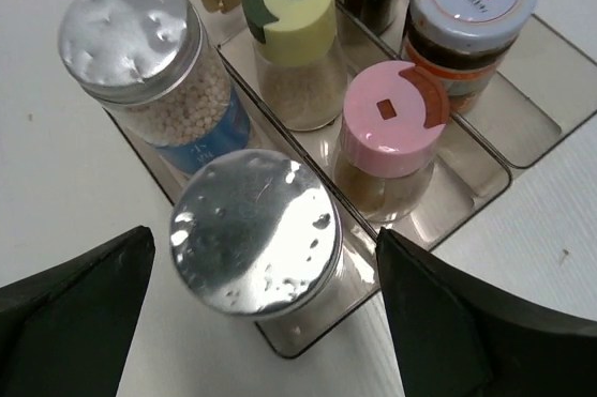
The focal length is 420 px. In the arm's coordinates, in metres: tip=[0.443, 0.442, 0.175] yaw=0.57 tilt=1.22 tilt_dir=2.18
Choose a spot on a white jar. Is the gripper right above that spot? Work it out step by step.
White jar: at (135, 46)
Spot straight below the gripper: (264, 238)
Offset right in the picture ≈ -0.050 m
Offset up in the picture ≈ 0.074 m
Picture right, in the arm's axes = (cos(yaw), sin(yaw)) = (cos(0.57), sin(0.57)) = (0.842, 0.540)
Picture up, in the arm's axes = (-sin(yaw), cos(yaw)) = (-0.540, 0.842)
Move = offset right × picture right + offset up × picture up = -0.050 × (0.842, 0.540) + 0.074 × (-0.540, 0.842) = (-0.082, 0.035) m
Target = tip + move = (0.443, 0.442) + (-0.082, 0.035) = (0.361, 0.477) m
Distance to move = √((-0.082)² + 0.035²) = 0.089 m
Lined up (within 0.02 m)? 0.089 ≥ 0.02, so no
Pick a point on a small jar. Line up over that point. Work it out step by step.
Small jar: at (394, 120)
Spot straight below the gripper: (264, 238)
Offset right in the picture ≈ 0.053 m
Offset up in the picture ≈ 0.057 m
Picture right, in the arm's axes = (cos(yaw), sin(yaw)) = (cos(0.57), sin(0.57)) = (0.842, 0.540)
Picture up, in the arm's axes = (-sin(yaw), cos(yaw)) = (-0.540, 0.842)
Move = offset right × picture right + offset up × picture up = 0.053 × (0.842, 0.540) + 0.057 × (-0.540, 0.842) = (0.014, 0.077) m
Target = tip + move = (0.443, 0.442) + (0.014, 0.077) = (0.457, 0.519) m
Distance to move = √(0.014² + 0.077²) = 0.078 m
Lined up to begin with (within 0.02 m)? 0.078 ≥ 0.02, so no
